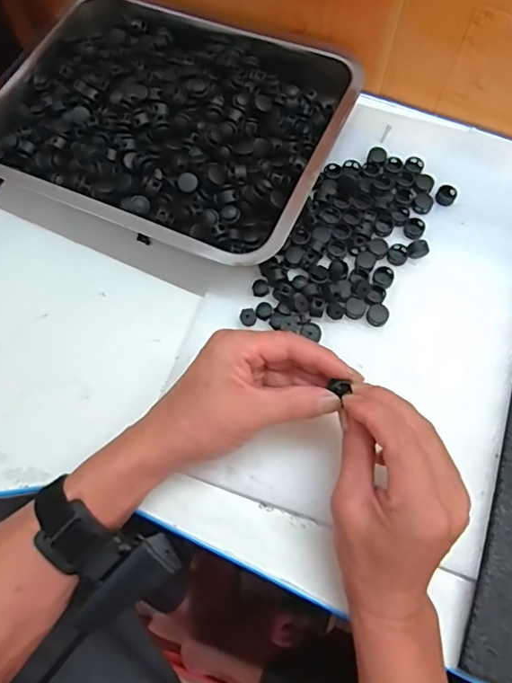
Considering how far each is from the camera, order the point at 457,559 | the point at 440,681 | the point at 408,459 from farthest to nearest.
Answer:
the point at 457,559, the point at 440,681, the point at 408,459

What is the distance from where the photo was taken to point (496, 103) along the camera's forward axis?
1.553 ft

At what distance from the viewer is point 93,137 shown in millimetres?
454

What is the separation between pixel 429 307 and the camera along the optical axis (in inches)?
16.94

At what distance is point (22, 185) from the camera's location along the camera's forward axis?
48.2 cm

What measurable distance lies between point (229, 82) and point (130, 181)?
0.470ft

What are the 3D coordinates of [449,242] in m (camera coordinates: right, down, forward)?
(0.166, -0.086, 0.449)

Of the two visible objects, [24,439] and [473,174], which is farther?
[473,174]

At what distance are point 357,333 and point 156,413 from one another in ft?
0.56

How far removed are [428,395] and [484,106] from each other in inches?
11.19

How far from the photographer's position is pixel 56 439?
1.335ft

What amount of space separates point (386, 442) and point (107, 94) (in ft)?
1.26

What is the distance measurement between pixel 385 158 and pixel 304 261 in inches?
5.14

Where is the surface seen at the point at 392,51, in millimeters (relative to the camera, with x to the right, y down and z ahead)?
(126, -269, 474)

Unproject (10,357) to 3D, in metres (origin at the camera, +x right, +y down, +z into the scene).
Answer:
(-0.203, 0.012, 0.433)

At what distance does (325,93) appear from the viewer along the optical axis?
1.676 ft

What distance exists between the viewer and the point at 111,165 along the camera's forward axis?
43.6cm

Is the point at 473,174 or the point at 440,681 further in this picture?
the point at 473,174

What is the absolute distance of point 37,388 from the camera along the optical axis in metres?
0.42

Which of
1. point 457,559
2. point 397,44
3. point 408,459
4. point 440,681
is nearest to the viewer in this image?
point 408,459

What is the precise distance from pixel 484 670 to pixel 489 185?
37.2 centimetres

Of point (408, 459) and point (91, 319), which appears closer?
point (408, 459)

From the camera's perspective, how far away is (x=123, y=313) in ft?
1.46
